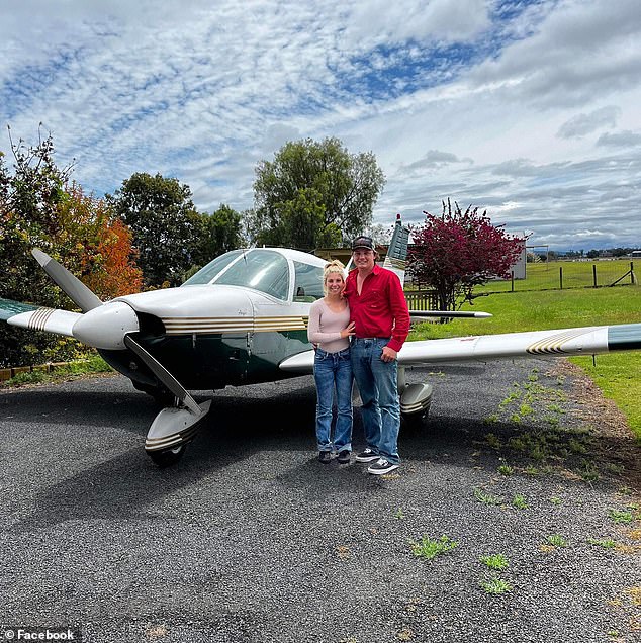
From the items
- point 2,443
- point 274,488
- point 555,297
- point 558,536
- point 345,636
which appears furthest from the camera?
point 555,297

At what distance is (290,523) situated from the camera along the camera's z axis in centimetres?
390

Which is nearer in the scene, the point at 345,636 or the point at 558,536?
the point at 345,636

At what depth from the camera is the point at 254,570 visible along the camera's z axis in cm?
327

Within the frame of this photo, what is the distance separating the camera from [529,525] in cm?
377

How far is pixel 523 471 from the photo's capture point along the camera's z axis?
4812 mm

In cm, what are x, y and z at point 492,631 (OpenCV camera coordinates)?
(81, 146, 264)

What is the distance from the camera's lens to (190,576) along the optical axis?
10.6ft

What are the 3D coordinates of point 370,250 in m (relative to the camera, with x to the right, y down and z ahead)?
(0.43, -0.61, 4.84)

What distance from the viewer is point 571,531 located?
3674 mm

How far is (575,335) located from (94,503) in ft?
14.4

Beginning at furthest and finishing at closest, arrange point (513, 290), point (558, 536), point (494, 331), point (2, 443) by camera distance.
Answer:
point (513, 290)
point (494, 331)
point (2, 443)
point (558, 536)

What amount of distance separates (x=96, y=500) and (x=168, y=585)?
5.07 ft

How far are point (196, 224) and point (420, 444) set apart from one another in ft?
107

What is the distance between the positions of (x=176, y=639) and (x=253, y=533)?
1.14 m

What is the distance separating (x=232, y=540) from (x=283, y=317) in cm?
286

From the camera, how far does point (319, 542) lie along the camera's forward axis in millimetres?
3605

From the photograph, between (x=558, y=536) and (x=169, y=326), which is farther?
(x=169, y=326)

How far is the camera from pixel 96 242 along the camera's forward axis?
11172 mm

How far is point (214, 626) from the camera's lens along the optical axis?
274 centimetres

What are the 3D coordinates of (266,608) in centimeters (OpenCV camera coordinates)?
(-28, 147, 289)

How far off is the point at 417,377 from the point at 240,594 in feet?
22.4

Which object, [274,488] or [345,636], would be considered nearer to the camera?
[345,636]
